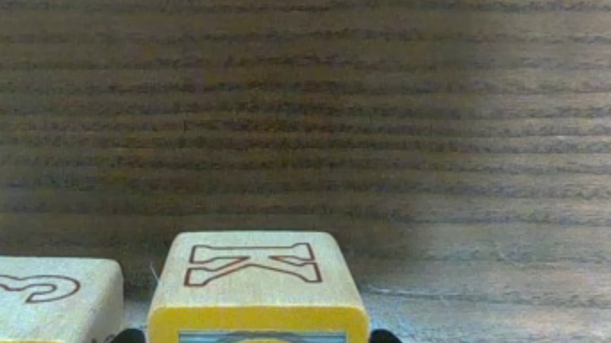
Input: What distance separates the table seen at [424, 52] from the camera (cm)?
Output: I'd say 10.1 centimeters.
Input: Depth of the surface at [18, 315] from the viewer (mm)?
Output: Maybe 81 millimeters.
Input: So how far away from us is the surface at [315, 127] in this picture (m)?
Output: Somewhere near 0.102 meters.
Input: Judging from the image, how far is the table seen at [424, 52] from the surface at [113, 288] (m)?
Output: Just about 0.066 meters.
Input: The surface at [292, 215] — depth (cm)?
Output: Its depth is about 10.5 centimeters.
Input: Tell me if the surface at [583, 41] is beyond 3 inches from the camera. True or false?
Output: true
